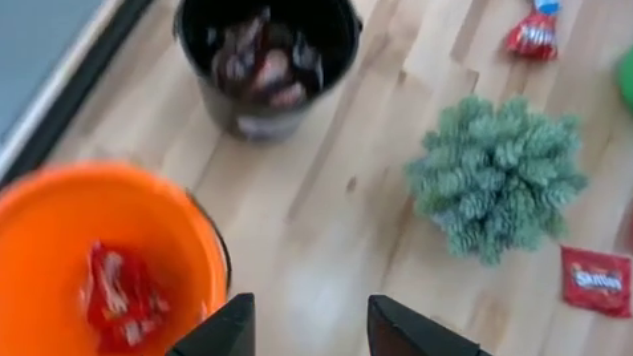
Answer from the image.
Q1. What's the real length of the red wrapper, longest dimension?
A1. 0.098 metres.

